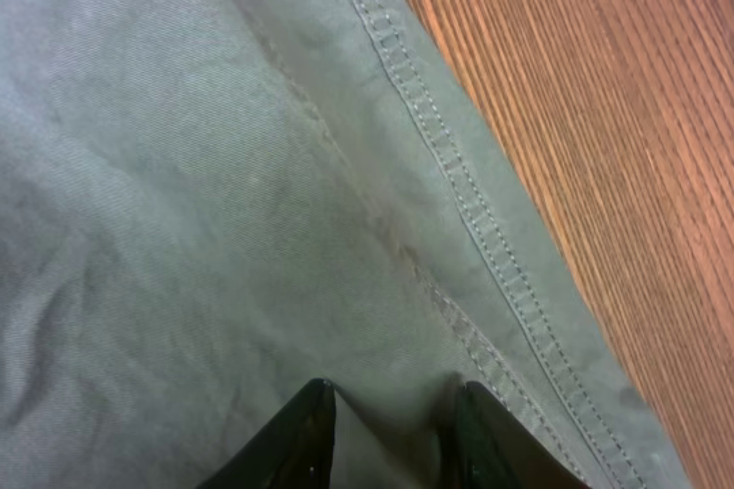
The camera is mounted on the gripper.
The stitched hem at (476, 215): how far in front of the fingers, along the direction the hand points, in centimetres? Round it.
7 cm
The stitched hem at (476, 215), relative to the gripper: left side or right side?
Right
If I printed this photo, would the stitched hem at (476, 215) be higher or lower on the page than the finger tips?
Higher
